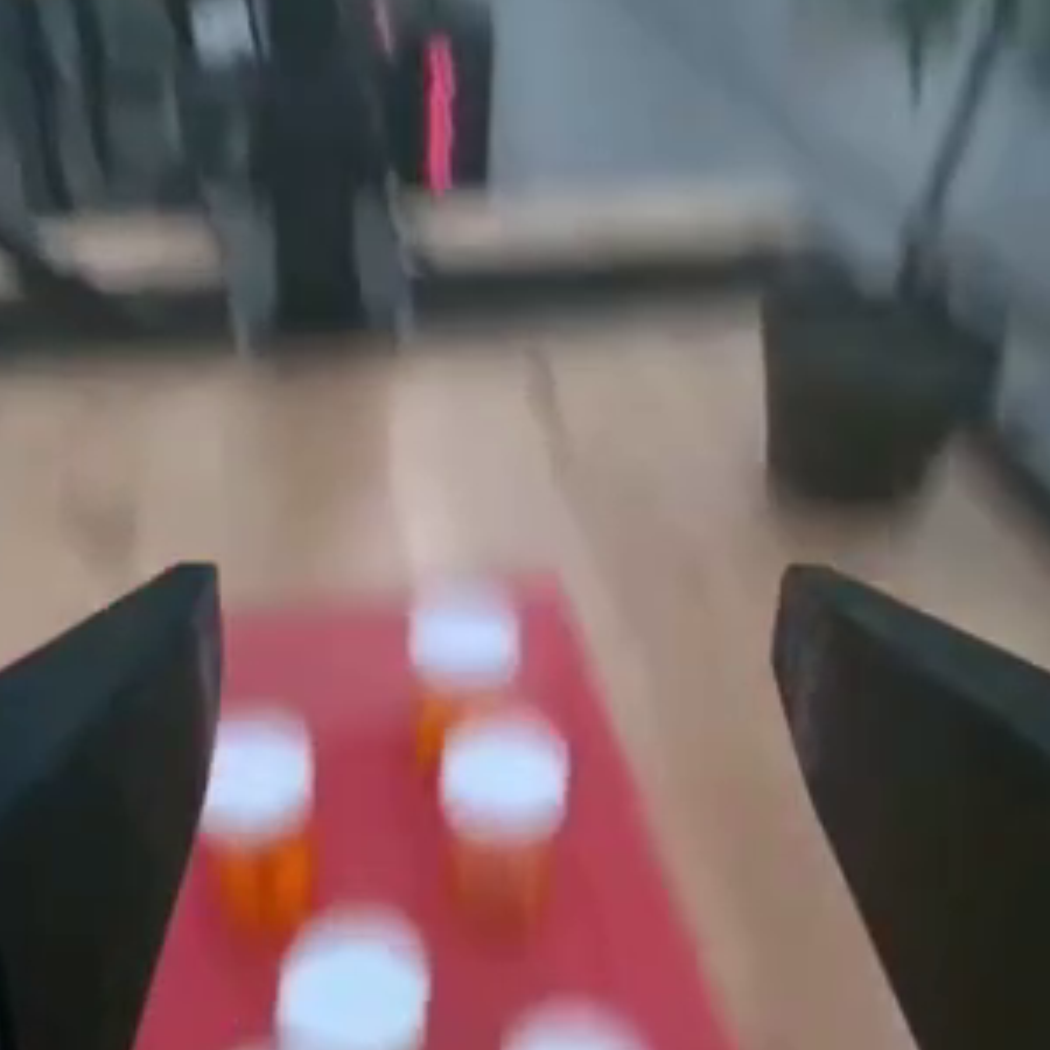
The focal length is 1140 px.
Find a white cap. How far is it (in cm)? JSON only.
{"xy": [355, 974], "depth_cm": 31.6}
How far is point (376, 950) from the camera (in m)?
0.32
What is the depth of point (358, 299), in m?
0.77
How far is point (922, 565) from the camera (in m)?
0.58
